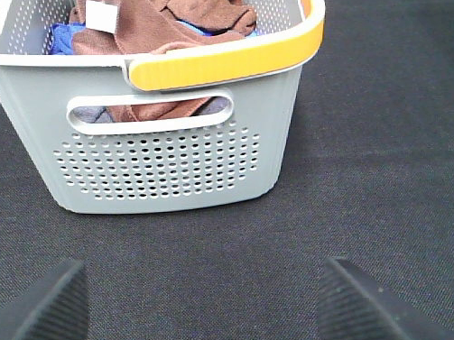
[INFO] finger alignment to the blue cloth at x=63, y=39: Left: 14.8 cm; up: 3.6 cm.
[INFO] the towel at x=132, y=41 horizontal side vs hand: Left.
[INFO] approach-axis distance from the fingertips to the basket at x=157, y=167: 25.7 cm.
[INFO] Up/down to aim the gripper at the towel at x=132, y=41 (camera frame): Up.
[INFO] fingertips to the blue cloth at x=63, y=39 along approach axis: 42.1 cm.
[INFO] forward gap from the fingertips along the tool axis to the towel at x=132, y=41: 39.0 cm.
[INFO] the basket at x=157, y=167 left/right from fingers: Left: 3.4 cm.
